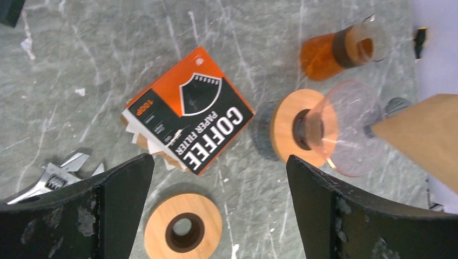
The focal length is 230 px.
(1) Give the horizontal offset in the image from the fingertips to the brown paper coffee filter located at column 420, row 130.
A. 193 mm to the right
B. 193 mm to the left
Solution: A. 193 mm to the right
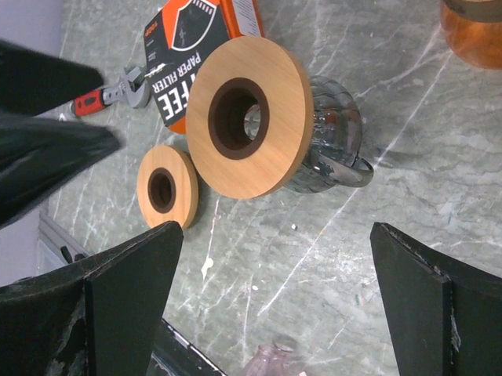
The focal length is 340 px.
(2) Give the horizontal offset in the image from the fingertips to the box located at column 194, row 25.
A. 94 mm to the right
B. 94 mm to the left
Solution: B. 94 mm to the left
